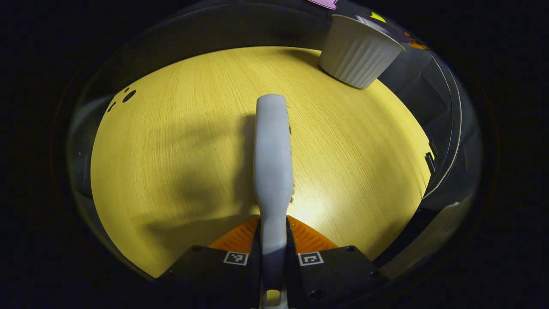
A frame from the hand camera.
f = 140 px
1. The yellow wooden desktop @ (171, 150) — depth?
Roughly 15.1 centimetres
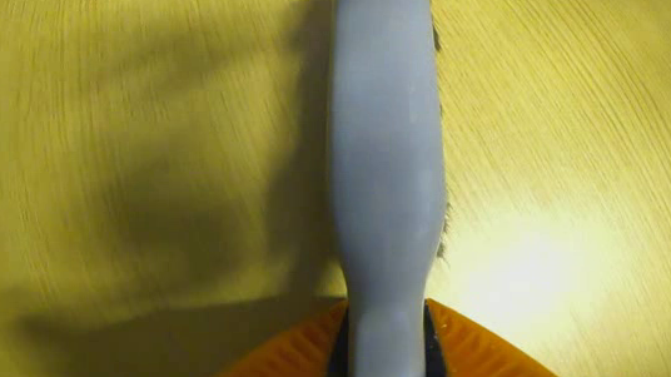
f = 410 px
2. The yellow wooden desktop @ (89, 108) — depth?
Roughly 16.3 centimetres
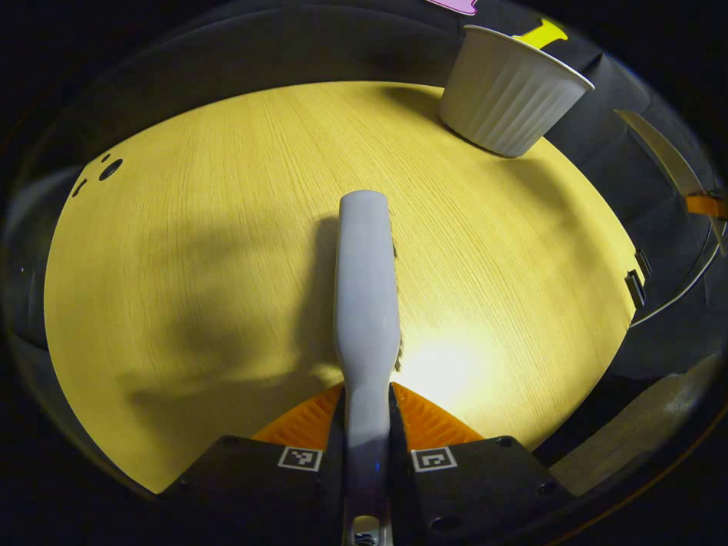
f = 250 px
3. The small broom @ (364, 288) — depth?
Roughly 12.5 centimetres
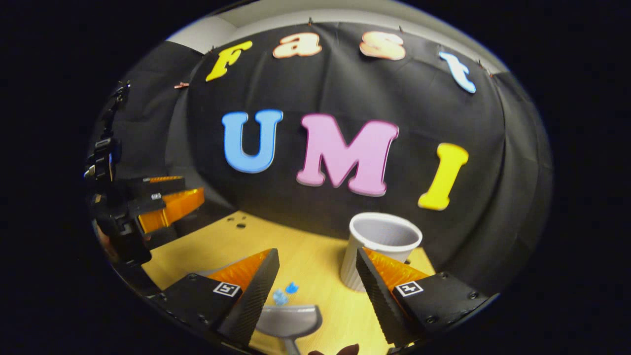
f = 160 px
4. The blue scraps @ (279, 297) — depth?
Roughly 32.0 centimetres
